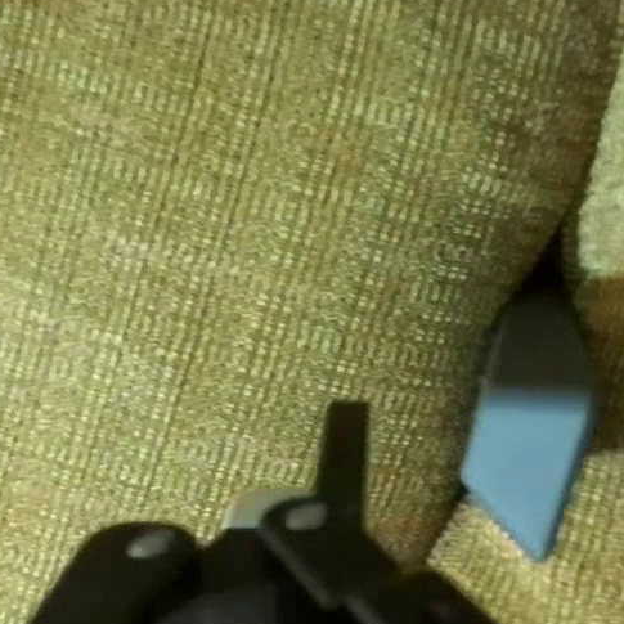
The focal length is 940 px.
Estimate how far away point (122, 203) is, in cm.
27.9
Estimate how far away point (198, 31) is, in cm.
27.1
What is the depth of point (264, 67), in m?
0.27
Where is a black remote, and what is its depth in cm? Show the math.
Position in the image: (537, 407)
Edge pixels: (479, 388), (597, 414)
Apparent size = √((597 − 479)² + (414 − 388)²) = 121 px
Real size ≈ 2.8 cm
Depth = focal length × real size ÷ apparent size = 940 × 2.8 ÷ 121 = 21.8 cm
